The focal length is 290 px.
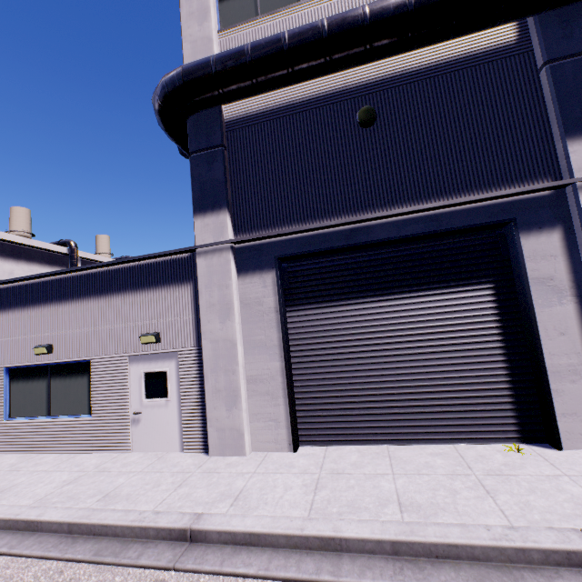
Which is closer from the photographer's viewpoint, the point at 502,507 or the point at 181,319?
the point at 502,507

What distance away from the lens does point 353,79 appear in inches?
273

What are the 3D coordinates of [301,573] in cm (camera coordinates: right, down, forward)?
(13, 339, 350)

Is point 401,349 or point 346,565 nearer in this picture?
point 346,565

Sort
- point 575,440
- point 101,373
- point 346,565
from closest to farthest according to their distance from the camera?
1. point 346,565
2. point 575,440
3. point 101,373

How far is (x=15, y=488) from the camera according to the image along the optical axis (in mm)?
6047

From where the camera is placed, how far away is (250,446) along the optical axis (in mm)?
6625

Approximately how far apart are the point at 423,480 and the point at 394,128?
706 cm

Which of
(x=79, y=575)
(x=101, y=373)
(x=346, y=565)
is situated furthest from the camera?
(x=101, y=373)

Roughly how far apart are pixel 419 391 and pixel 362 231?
3.69 m

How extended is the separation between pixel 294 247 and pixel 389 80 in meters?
4.44

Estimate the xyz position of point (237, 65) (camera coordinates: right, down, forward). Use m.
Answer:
(-1.17, -4.97, 6.40)

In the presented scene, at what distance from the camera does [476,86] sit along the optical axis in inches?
247

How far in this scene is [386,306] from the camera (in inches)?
258

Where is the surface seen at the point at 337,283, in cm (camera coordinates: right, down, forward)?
(110, -18, 686)

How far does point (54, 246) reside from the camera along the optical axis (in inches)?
1415

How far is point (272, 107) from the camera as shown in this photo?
7.36 metres

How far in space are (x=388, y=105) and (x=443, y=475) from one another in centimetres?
760

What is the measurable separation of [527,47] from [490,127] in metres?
1.84

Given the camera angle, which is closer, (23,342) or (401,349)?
(401,349)

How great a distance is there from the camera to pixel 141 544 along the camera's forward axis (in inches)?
169

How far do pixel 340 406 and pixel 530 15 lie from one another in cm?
884

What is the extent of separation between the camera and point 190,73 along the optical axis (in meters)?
6.62
